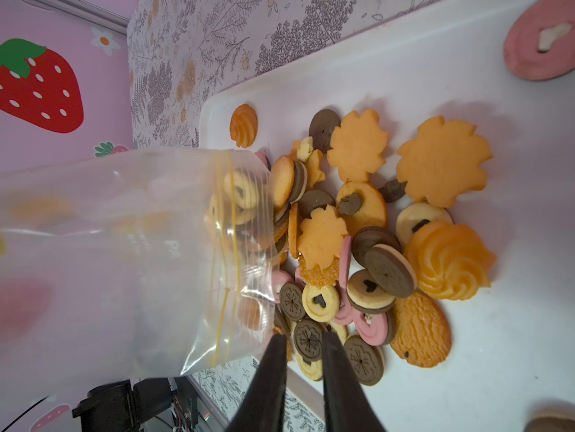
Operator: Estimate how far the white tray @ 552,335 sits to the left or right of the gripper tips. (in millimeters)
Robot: 115 mm to the right
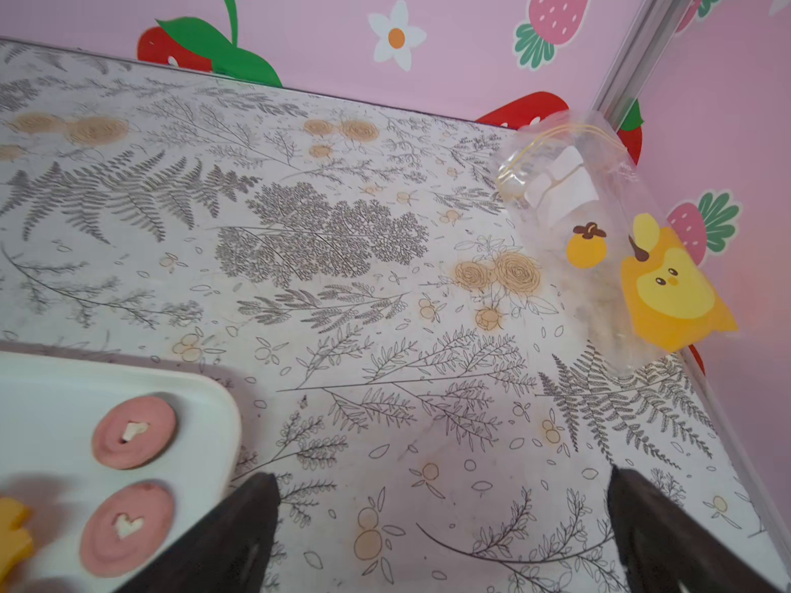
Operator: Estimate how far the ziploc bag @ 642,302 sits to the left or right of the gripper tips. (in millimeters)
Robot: 142 mm to the right
